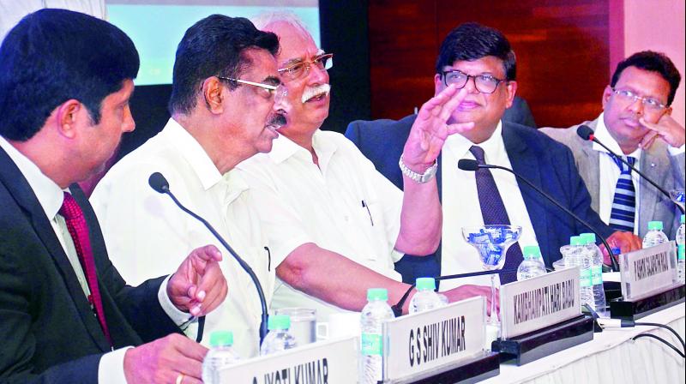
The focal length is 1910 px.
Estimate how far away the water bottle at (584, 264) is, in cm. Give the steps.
Edges: (574, 236), (583, 305)
Physical size: about 14.1 cm
Apparent size = sqrt((583 - 574)^2 + (305 - 236)^2) = 70 px
Depth = focal length * physical size / apparent size = 1910 * 14.1 / 70 = 384.7 cm
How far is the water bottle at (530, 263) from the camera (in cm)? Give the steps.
Edges: (530, 245), (530, 278)
Physical size: about 6.4 cm
Apparent size = 278 - 245 = 33 px
Depth = focal length * physical size / apparent size = 1910 * 6.4 / 33 = 370.4 cm
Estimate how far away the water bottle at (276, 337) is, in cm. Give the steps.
Edges: (277, 314), (277, 352)
Physical size: about 6.2 cm
Apparent size = 352 - 314 = 38 px
Depth = focal length * physical size / apparent size = 1910 * 6.2 / 38 = 311.6 cm
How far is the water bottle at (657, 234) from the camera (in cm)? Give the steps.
Edges: (655, 221), (655, 246)
Physical size: about 5.3 cm
Apparent size = 246 - 221 = 25 px
Depth = focal length * physical size / apparent size = 1910 * 5.3 / 25 = 404.9 cm
